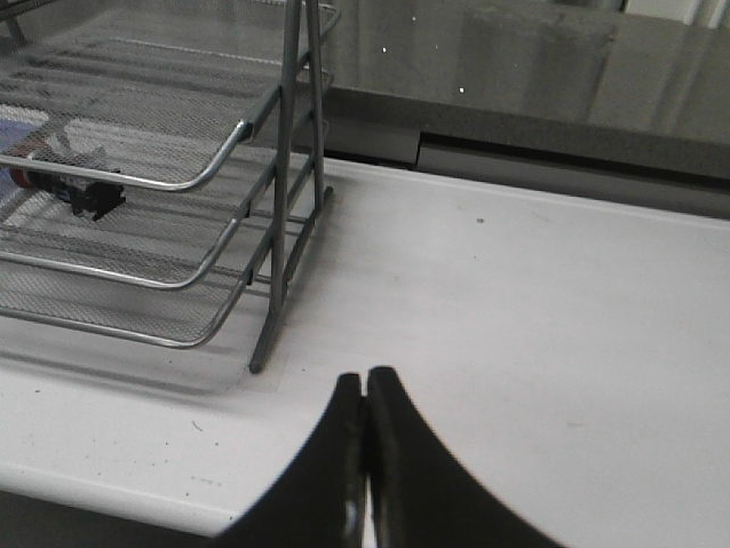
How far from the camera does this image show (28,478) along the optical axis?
0.355 metres

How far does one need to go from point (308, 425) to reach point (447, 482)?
13.54 inches

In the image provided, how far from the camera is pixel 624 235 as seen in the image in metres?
0.637

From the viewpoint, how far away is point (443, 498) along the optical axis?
0.069 meters

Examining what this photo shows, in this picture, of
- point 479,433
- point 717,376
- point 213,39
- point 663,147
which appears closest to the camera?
point 479,433

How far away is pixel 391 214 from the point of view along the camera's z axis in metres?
0.629

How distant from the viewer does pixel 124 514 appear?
0.350 meters

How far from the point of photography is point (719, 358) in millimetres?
496

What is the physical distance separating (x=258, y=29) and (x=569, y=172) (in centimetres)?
39.2

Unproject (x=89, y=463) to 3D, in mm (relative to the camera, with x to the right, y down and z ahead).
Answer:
(-176, 121, 365)

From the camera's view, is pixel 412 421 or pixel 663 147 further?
pixel 663 147

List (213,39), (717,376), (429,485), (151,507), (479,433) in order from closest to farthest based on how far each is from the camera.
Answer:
(429,485), (151,507), (479,433), (717,376), (213,39)

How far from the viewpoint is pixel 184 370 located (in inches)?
16.98

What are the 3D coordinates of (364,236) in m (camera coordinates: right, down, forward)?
(-0.001, -0.040, 0.592)

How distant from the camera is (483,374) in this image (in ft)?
1.493

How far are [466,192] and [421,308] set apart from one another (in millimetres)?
222

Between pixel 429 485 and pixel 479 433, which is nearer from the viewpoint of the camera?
pixel 429 485

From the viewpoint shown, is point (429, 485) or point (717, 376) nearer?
point (429, 485)

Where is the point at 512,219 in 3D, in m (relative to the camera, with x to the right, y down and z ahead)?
(0.167, -0.063, 0.642)

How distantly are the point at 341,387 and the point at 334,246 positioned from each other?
0.474 m

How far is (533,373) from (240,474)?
9.46 inches

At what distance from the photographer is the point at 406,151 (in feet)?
2.278

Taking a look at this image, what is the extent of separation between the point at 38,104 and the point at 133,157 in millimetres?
127
